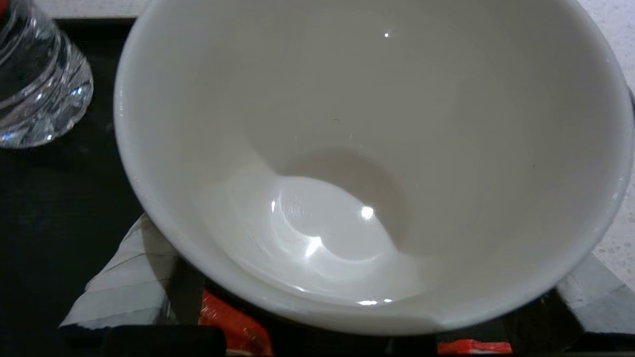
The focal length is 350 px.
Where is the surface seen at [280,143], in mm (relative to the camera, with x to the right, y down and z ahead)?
(-15, -14, 142)

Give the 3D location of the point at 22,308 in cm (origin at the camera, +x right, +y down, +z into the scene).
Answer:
(-14.0, 6.2, 16.3)

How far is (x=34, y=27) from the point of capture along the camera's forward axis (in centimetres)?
16.3

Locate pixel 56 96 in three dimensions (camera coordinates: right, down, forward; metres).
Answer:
(-0.137, -0.043, 0.180)

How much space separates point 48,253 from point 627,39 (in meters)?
0.356

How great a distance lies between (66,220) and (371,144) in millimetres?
159

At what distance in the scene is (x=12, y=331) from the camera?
0.159 m

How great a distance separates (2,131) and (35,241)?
58 millimetres

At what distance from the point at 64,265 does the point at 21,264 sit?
0.021 metres

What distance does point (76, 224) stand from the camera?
0.578 ft

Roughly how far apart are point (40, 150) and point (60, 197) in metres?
0.032

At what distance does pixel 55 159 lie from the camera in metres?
0.187

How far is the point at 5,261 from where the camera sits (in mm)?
169

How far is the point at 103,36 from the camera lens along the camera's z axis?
0.217 meters

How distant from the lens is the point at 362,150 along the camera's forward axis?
5.61 inches

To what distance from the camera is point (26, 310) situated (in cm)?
16.2

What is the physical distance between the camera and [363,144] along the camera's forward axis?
5.64 inches

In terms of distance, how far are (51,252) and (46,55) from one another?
9.8 centimetres
